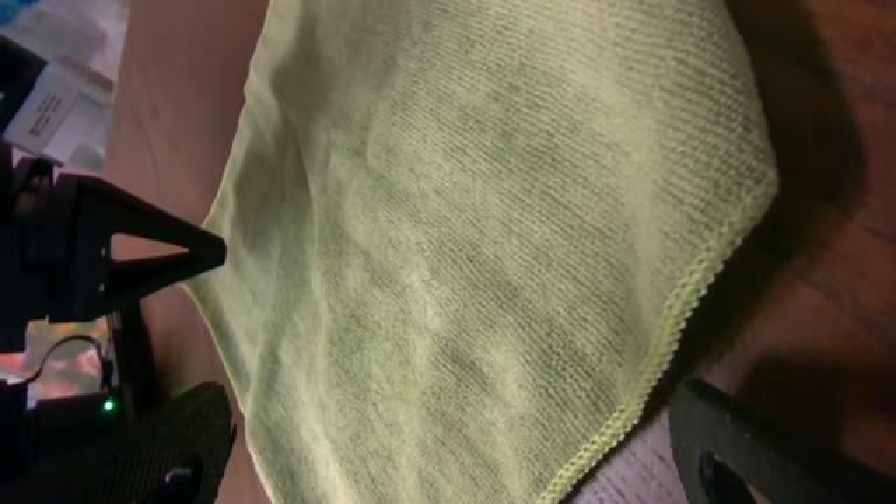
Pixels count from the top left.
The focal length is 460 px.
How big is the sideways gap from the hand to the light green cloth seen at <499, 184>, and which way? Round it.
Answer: 0.02 meters to the right or so.
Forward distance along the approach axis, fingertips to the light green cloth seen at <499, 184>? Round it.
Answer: Around 0.07 meters forward.
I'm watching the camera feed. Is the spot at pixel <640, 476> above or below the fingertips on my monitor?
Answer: In the image, the spot at pixel <640, 476> is below the fingertips.
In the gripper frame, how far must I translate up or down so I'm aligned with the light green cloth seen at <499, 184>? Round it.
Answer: Around 0.03 meters up, I think.
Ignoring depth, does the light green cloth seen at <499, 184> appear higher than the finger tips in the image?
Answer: Yes.
